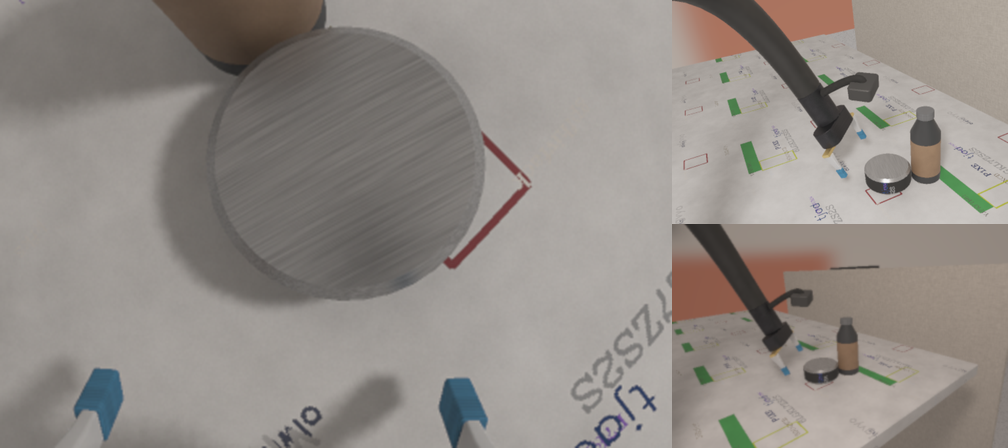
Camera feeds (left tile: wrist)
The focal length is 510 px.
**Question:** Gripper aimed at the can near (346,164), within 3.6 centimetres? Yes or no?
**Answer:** no

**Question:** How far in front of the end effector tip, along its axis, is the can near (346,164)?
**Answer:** roughly 22 millimetres

